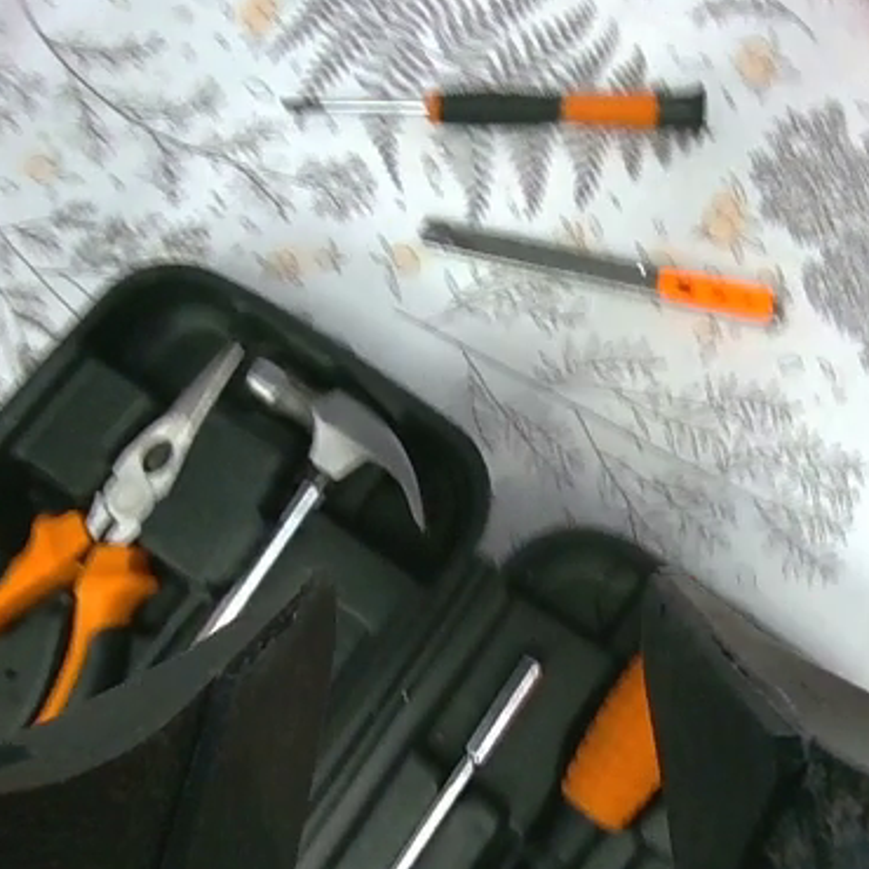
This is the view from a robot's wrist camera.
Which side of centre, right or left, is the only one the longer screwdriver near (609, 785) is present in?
right

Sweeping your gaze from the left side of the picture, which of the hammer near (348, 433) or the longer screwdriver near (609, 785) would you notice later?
the longer screwdriver

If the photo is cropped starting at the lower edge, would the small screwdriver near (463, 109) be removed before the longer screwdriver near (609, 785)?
no

